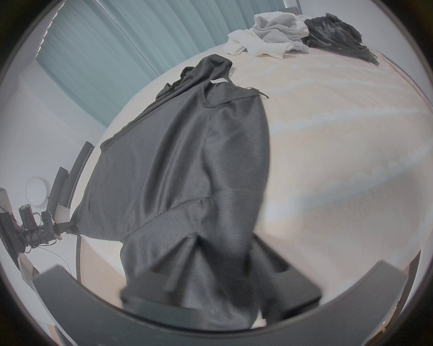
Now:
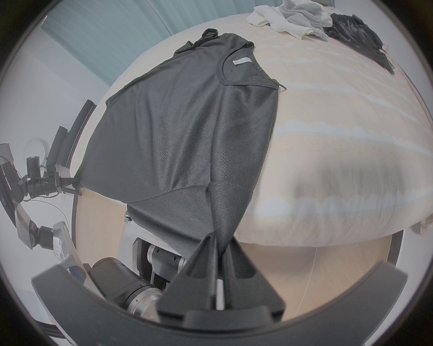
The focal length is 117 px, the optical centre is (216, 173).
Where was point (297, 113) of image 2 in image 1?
[307, 170]
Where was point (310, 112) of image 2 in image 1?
[323, 162]
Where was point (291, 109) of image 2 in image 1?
[298, 164]
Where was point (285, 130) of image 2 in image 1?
[294, 204]
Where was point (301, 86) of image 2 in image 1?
[303, 122]
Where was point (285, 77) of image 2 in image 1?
[280, 112]
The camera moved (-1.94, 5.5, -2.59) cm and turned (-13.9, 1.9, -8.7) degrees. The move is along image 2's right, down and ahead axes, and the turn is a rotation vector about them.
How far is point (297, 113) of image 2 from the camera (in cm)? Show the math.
Match in image 1: (307, 170)
Lens distortion: too large to triangulate
Depth ≈ 10.4 cm
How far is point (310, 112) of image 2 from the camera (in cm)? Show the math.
Match in image 1: (323, 162)
Lens distortion: too large to triangulate
Depth ≈ 10.0 cm
